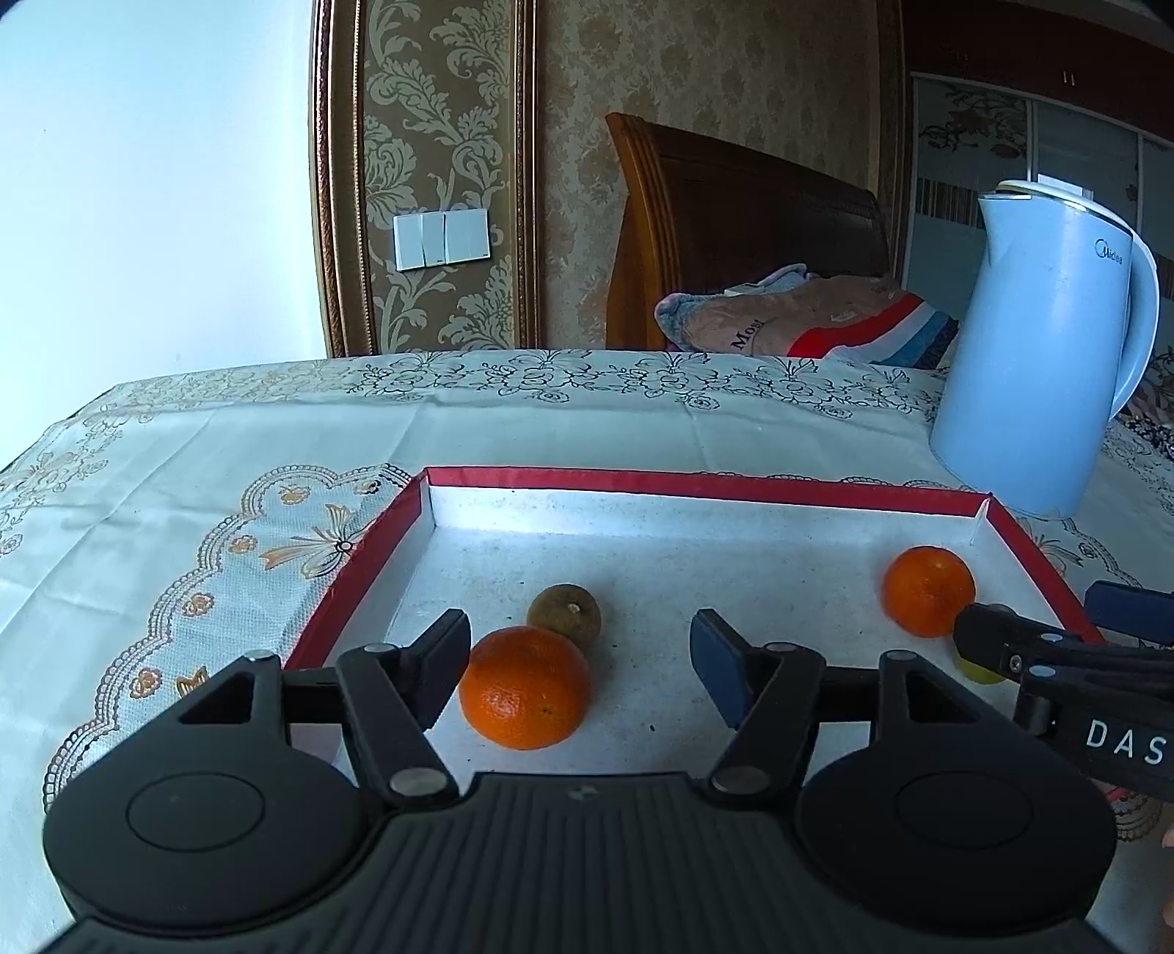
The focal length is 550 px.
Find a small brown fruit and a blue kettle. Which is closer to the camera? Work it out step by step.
Small brown fruit: pixel (569, 610), depth ≈ 19.8 cm
Blue kettle: pixel (1041, 326), depth ≈ 26.3 cm
Depths: 19.8 < 26.3
Closer to the camera: small brown fruit
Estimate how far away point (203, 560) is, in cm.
24.9
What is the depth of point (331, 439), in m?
0.38
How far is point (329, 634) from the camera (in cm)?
18.2
